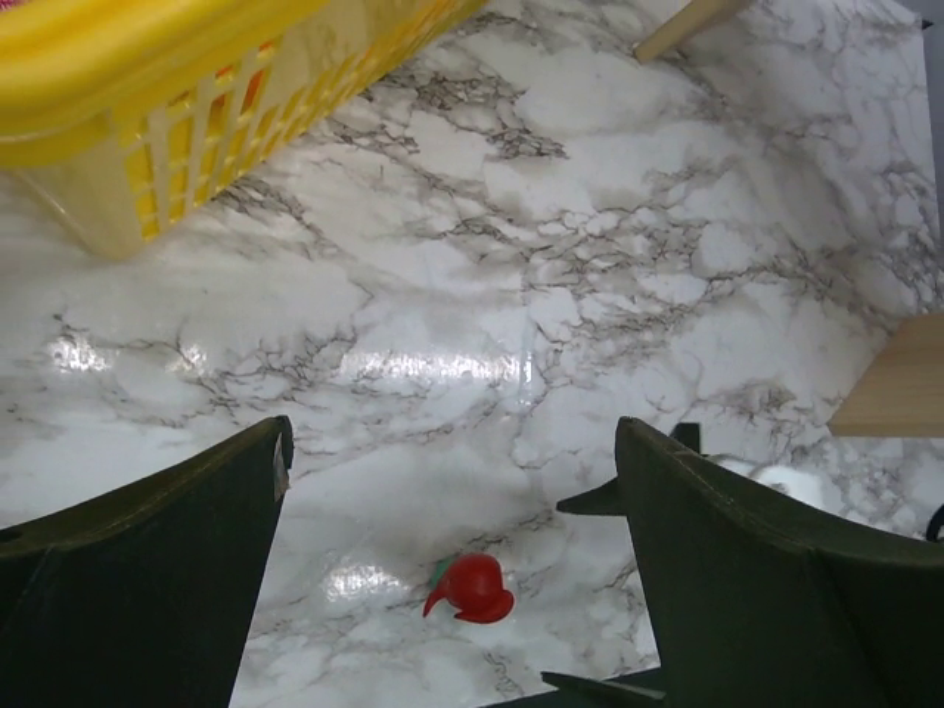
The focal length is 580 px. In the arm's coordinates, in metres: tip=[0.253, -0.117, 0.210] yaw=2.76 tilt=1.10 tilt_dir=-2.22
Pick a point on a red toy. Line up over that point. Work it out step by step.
Red toy: at (469, 583)
Where the gripper would land: (300, 443)
Error right in the picture ~ 0.085 m
Error up in the picture ~ -0.076 m
Picture right, in the arm's axes = (cos(yaw), sin(yaw)) = (cos(2.76), sin(2.76)) = (-0.928, 0.372)
Picture up, in the arm's axes = (-sin(yaw), cos(yaw)) = (-0.372, -0.928)
Move = error right * picture right + error up * picture up = 0.085 * (-0.928, 0.372) + (-0.076) * (-0.372, -0.928) = (-0.051, 0.102) m
Target = tip + move = (0.253, -0.117) + (-0.051, 0.102) = (0.202, -0.015) m
Distance to move = sqrt((-0.051)**2 + 0.102**2) = 0.114 m
Lined up to begin with (within 0.02 m)? 0.114 >= 0.02, so no
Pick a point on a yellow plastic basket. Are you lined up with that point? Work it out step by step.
Yellow plastic basket: at (171, 136)
Where the gripper would land: (300, 443)
Error right in the picture ~ -0.072 m
Error up in the picture ~ 0.088 m
Picture right, in the arm's axes = (cos(yaw), sin(yaw)) = (cos(2.76), sin(2.76)) = (-0.928, 0.372)
Picture up, in the arm's axes = (-sin(yaw), cos(yaw)) = (-0.372, -0.928)
Move = error right * picture right + error up * picture up = -0.072 * (-0.928, 0.372) + 0.088 * (-0.372, -0.928) = (0.034, -0.108) m
Target = tip + move = (0.253, -0.117) + (0.034, -0.108) = (0.287, -0.225) m
Distance to move = sqrt(0.034**2 + (-0.108)**2) = 0.113 m
Lined up (within 0.02 m)? 0.113 >= 0.02, so no
